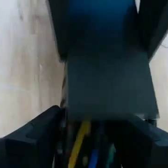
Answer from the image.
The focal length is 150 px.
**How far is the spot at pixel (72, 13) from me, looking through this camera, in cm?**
about 9.7 centimetres

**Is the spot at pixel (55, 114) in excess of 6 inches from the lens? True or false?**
false

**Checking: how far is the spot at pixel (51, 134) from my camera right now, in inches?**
about 2.9 inches

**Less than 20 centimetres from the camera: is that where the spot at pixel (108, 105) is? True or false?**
true

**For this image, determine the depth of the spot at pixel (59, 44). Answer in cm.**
about 8.2 centimetres

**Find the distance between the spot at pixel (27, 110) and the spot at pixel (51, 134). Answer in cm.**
about 5.6 centimetres

